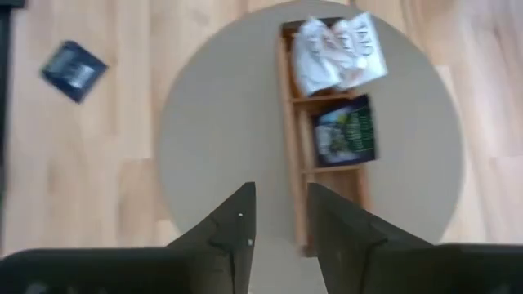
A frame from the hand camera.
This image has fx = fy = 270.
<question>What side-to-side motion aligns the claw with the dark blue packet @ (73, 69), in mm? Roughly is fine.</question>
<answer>262 to the left</answer>
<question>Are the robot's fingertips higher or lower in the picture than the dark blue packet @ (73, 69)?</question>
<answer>lower</answer>
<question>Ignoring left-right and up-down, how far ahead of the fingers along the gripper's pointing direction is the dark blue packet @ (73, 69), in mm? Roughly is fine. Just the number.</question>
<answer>275</answer>
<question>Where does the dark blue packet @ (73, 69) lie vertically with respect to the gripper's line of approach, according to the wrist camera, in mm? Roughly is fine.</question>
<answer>32 up</answer>
